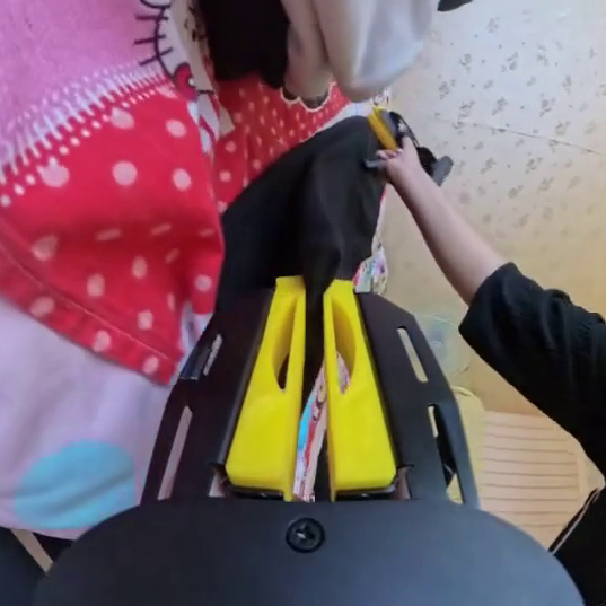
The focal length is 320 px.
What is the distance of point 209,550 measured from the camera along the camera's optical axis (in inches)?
1.78

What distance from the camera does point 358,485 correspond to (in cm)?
6.3

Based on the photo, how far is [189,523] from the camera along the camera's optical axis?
0.049 meters

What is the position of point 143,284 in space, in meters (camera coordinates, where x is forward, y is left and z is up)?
(0.115, 0.062, 0.007)

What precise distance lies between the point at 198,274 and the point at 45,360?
71mm

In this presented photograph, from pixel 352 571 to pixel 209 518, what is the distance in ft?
0.088

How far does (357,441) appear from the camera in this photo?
7.0 centimetres

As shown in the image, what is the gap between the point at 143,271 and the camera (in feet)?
0.375

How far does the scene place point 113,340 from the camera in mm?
106

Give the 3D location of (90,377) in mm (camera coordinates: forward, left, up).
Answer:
(101, 77, -28)

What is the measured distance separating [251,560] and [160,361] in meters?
0.099

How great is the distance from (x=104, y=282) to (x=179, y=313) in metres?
0.040

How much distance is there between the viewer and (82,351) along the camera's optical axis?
97 millimetres

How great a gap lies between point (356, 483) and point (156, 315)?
0.098 meters

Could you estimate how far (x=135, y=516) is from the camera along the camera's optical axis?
0.049 metres

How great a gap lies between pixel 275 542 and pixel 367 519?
0.017 m

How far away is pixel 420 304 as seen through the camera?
194.3 cm

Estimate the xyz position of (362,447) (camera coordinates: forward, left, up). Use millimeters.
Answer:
(69, -13, -33)
